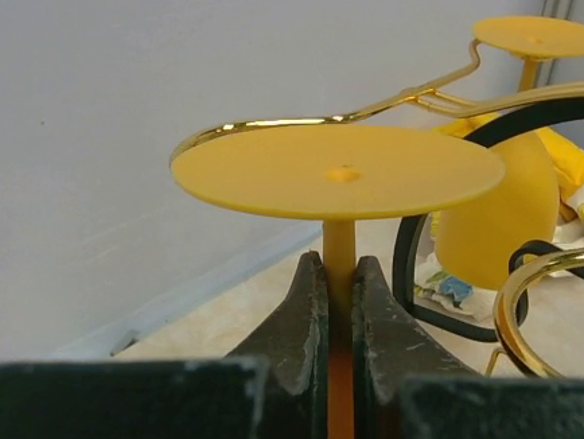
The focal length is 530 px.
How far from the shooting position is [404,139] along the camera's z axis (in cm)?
13.9

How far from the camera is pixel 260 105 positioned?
1.489 feet

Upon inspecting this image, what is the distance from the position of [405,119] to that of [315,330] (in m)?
0.537

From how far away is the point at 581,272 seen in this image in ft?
0.682

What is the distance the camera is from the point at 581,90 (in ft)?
0.588

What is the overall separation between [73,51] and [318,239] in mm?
295

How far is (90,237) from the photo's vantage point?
410 millimetres

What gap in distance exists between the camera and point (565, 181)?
47.6 cm

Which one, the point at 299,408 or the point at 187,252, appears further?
the point at 187,252

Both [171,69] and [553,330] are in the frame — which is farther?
[553,330]

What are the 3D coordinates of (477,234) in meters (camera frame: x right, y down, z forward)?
(0.122, 0.010, 0.337)

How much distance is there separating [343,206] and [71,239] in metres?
0.342

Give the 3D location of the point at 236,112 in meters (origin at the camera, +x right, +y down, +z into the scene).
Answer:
(-0.046, -0.089, 0.441)

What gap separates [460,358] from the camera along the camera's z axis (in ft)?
1.368

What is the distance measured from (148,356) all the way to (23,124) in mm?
199

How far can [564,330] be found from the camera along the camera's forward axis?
0.438 metres

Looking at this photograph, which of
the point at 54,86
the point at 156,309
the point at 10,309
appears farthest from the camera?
the point at 156,309
